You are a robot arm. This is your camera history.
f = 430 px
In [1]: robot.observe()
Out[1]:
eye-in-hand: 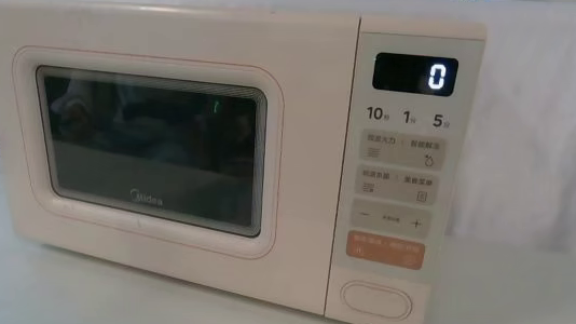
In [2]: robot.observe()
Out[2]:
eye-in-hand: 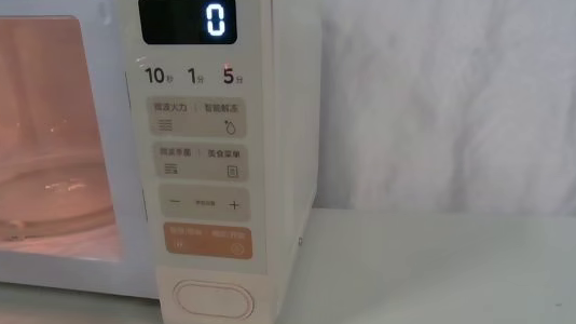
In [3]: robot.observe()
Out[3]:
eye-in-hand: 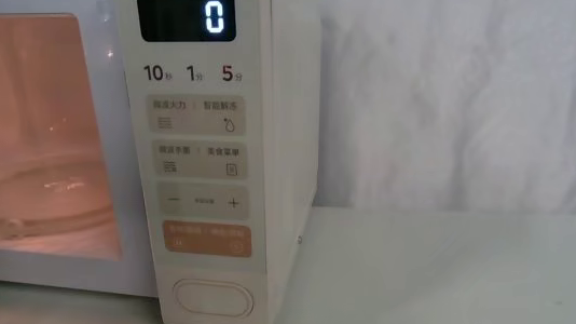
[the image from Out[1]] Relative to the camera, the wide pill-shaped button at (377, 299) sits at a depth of three hundred forty-eight millimetres.
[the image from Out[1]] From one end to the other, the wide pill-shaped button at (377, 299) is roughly fifty-eight millimetres.
